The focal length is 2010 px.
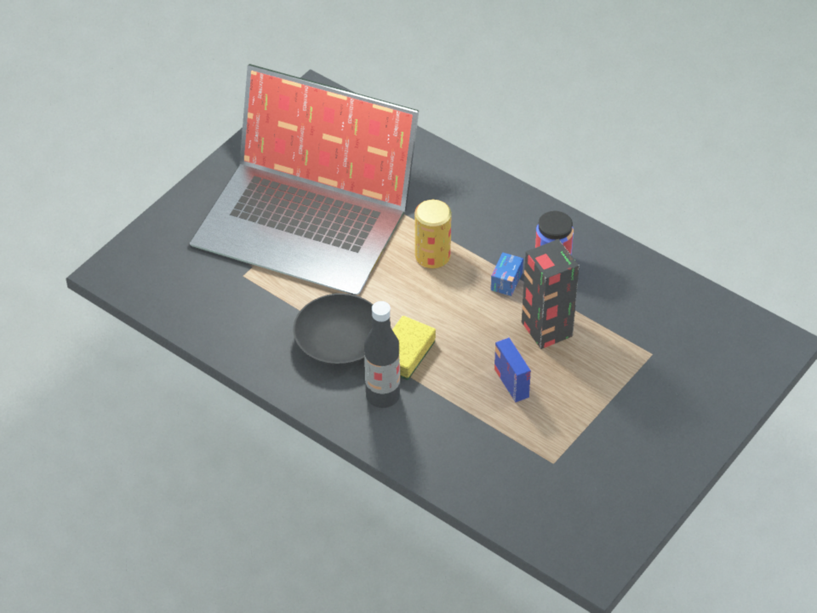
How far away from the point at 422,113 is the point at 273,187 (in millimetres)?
1253

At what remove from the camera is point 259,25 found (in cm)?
524.0

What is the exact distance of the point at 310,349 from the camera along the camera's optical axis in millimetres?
3565

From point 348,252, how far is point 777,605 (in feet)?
3.832

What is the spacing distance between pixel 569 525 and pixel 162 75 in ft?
7.259

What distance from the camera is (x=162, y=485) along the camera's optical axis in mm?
4271

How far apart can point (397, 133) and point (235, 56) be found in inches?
60.70

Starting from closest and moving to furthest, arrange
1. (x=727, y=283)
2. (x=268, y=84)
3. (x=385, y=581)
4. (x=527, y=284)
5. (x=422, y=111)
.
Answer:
(x=527, y=284) < (x=268, y=84) < (x=385, y=581) < (x=727, y=283) < (x=422, y=111)

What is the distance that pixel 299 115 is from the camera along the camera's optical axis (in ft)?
12.374

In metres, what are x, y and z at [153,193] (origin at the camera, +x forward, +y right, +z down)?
(4.839, -0.615, -0.272)

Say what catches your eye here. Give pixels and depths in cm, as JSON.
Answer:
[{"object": "bottle", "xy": [382, 359], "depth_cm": 339.4}]

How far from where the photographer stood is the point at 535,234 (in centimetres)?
376.4

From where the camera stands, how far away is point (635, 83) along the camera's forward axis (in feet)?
16.693

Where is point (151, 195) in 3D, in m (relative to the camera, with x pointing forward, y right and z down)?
(4.835, -0.619, -0.268)

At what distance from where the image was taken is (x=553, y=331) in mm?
3558

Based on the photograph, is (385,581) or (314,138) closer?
(314,138)

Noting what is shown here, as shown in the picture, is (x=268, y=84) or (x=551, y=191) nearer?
(x=268, y=84)

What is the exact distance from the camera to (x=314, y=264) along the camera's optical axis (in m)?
3.699
